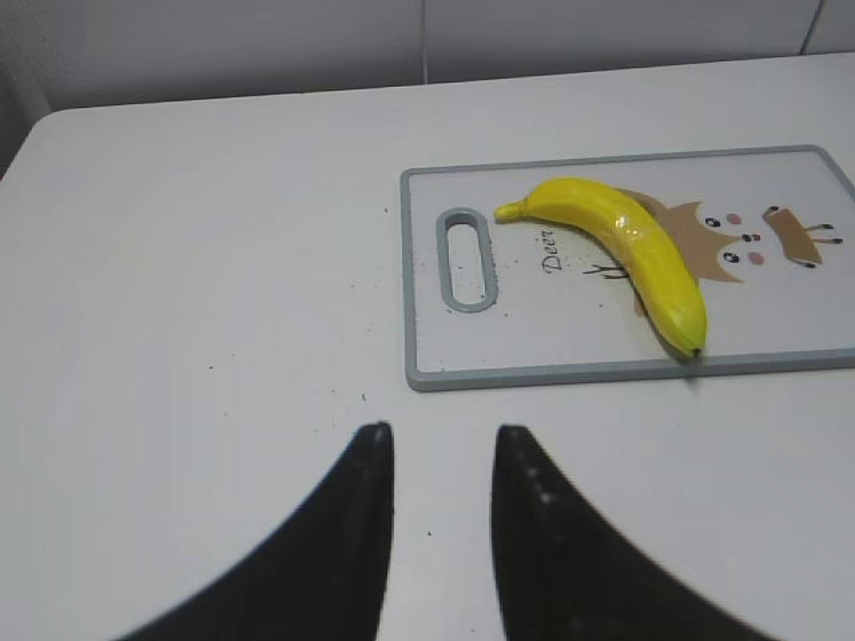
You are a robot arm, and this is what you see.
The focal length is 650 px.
Question: What is the distance that the fingertips are from the cutting board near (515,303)? Reply in plain English.
Answer: About 13.1 in straight-line.

Question: How far is the banana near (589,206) from where the picture was taken? Reply in plain English.
Answer: Maybe 18.5 in.

Question: How far do I shift left or right to line up with the banana? Reply in plain English.
Answer: Should be 4.4 in right.

